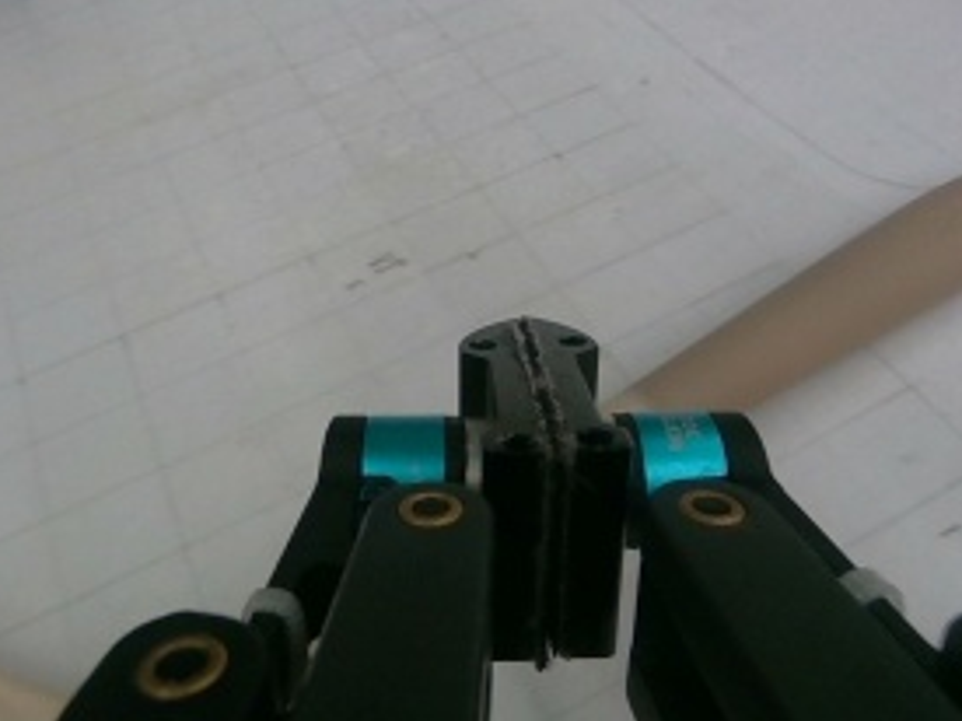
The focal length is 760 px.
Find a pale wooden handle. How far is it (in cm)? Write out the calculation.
Pixel: (904, 264)
Opposite edges: (821, 264), (868, 342)
Span in the image = sqrt((868 - 821)^2 + (342 - 264)^2) = 91 px
Actual span ≈ 2.0 cm
Depth = focal length * actual span / span in the image = 760 * 2.0 / 91 = 16.7 cm
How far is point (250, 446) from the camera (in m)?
0.16
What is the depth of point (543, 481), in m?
0.07
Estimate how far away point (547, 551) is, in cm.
7.6
